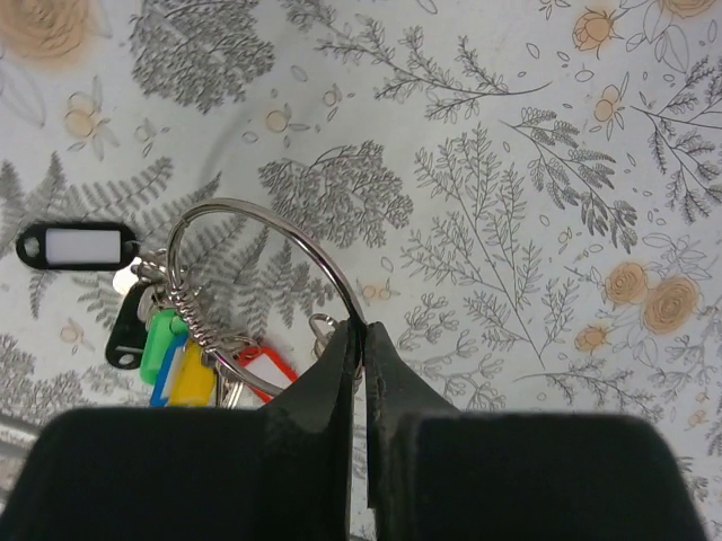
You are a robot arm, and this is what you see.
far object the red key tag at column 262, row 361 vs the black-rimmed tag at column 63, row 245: red key tag
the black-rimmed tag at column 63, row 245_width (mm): 22
